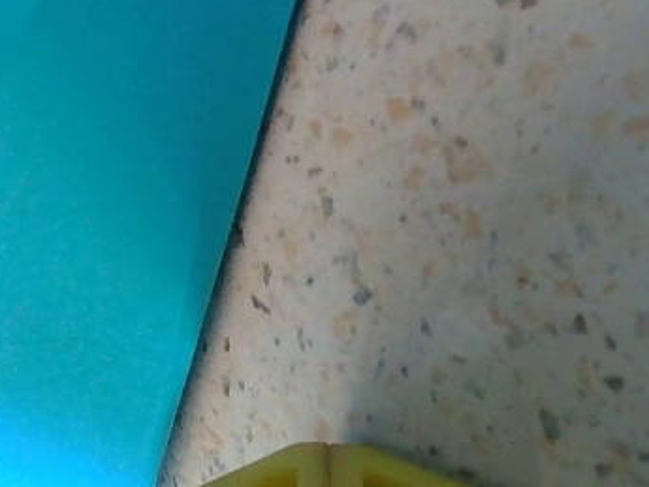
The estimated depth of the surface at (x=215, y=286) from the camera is 11.2 cm.
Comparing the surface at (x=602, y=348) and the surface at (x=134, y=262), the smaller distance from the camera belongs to the surface at (x=602, y=348).
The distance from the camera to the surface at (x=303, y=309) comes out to 9.7 cm.
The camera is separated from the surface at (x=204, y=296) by 10.4 cm.
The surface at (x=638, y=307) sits 6.3 cm from the camera.
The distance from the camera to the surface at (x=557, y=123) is 6.5 cm.
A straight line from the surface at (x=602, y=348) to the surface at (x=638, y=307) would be 0.6 cm long.
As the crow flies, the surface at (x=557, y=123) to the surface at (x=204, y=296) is 5.7 cm.
